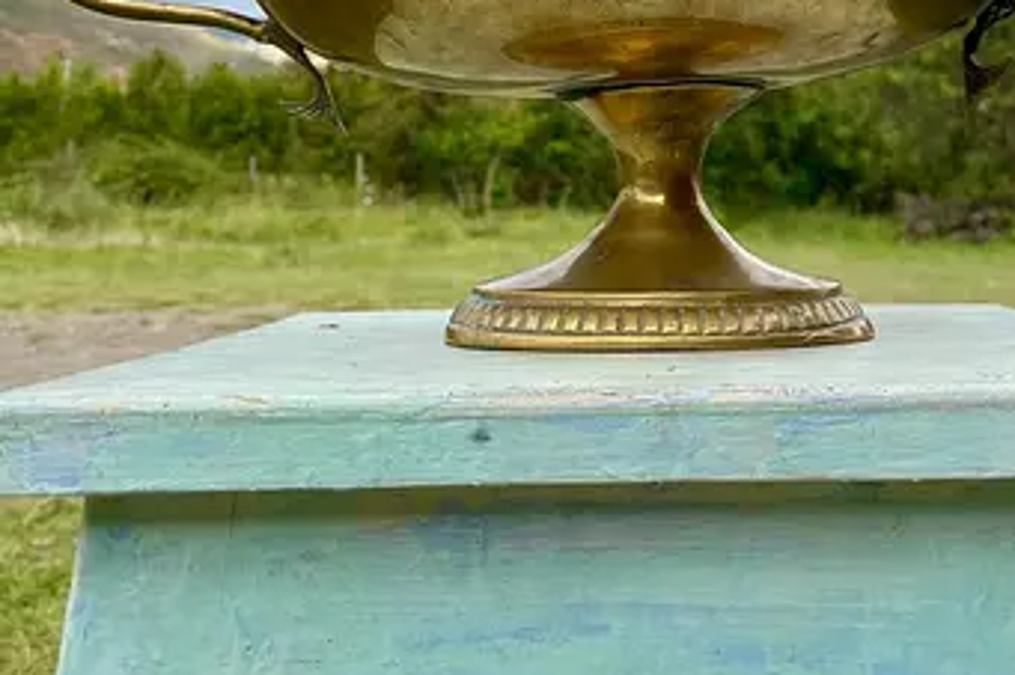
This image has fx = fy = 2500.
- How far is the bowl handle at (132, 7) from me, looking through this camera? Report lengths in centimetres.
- About 83cm.
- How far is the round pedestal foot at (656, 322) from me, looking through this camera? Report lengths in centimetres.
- About 76cm.
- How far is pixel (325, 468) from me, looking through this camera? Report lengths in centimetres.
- About 66cm.
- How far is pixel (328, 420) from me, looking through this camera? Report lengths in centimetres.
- About 66cm.
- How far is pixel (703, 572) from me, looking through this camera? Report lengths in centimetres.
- About 67cm.
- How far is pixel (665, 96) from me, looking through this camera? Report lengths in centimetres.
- About 83cm.
